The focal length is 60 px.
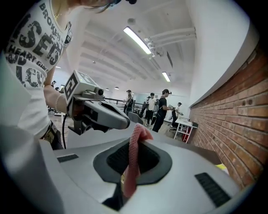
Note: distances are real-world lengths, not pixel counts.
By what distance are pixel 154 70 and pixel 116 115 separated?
15.480ft

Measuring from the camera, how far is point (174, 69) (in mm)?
2894

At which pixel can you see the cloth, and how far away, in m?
[133,159], 0.075 m

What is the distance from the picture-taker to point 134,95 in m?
5.624

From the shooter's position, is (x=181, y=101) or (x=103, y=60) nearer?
(x=103, y=60)

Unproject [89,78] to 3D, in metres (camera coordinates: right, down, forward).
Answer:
(-0.149, -0.089, 0.171)

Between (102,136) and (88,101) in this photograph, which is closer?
(88,101)

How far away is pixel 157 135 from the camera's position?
2.024 feet

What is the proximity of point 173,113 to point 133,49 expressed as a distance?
3.576 m

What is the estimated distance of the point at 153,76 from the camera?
4826 mm

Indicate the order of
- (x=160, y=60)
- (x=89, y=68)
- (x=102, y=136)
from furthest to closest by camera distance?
1. (x=89, y=68)
2. (x=160, y=60)
3. (x=102, y=136)

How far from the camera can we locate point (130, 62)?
11.264ft

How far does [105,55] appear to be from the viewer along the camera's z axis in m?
2.828

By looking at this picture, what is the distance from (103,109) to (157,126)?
2121 mm

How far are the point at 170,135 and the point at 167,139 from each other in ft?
7.720

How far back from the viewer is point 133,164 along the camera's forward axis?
0.240ft

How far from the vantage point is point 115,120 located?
0.112 m

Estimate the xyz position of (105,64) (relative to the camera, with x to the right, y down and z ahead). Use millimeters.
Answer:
(-1928, -2779, 3522)
